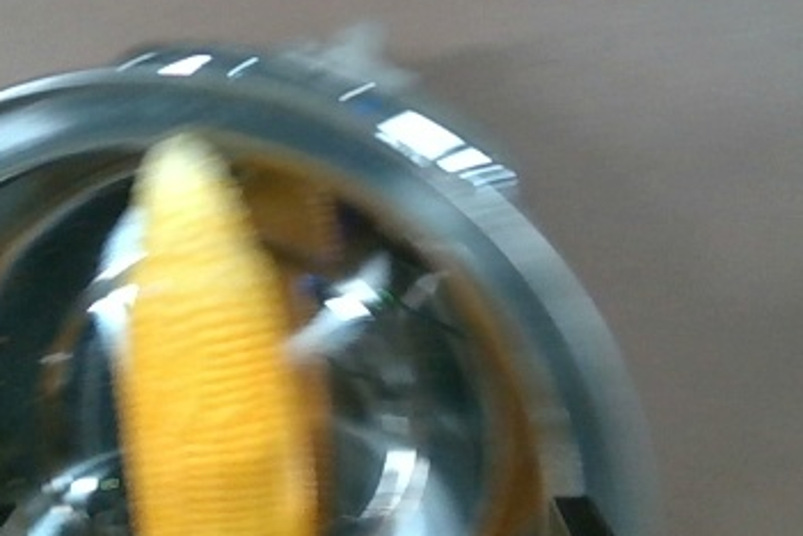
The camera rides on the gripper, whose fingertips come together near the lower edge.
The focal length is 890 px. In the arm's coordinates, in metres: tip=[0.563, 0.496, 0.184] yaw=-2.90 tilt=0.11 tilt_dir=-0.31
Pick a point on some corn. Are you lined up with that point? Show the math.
Corn: pixel (213, 440)
Spot straight below the gripper: (321, 433)
Gap right in the picture ~ -0.022 m
Gap up in the picture ~ 0.003 m
Picture right, in the arm's axes = (cos(yaw), sin(yaw)) = (cos(-2.90), sin(-2.90)) = (-0.971, -0.239)
Picture up, in the arm's axes = (-sin(yaw), cos(yaw)) = (0.239, -0.971)
Move = gap right * picture right + gap up * picture up = -0.022 * (-0.971, -0.239) + 0.003 * (0.239, -0.971) = (0.022, 0.002) m
New position = tip + move = (0.563, 0.496) + (0.022, 0.002) = (0.585, 0.498) m
Distance to move = sqrt(0.022**2 + 0.002**2) = 0.022 m
Lined up (within 0.02 m)? 0.022 >= 0.02, so no
